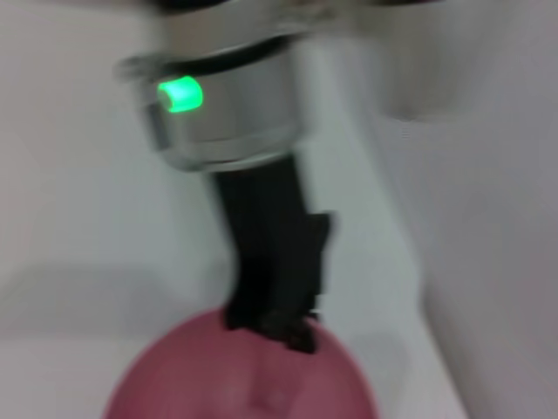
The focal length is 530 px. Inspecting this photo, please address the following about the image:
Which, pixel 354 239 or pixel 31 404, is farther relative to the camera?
pixel 354 239

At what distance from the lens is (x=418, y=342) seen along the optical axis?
1.535ft

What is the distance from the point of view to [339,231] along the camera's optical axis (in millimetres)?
512

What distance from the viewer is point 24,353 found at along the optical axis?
356mm

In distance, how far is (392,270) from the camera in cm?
50.6

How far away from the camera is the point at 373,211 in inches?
21.44

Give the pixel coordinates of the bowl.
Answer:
(157, 375)

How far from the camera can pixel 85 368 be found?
1.191 ft

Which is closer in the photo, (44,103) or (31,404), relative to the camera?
(31,404)

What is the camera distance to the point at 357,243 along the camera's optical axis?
0.511 m

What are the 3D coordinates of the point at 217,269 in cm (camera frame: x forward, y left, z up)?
(44.2, 5.6, -4.9)

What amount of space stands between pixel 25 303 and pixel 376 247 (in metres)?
0.307

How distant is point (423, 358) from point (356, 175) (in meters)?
0.201

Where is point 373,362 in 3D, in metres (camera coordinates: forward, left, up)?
(0.440, -0.073, -0.126)

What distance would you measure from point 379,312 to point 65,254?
26.6cm

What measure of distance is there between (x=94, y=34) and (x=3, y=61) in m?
0.098

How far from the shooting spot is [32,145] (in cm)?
45.2

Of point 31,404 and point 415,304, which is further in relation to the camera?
point 415,304
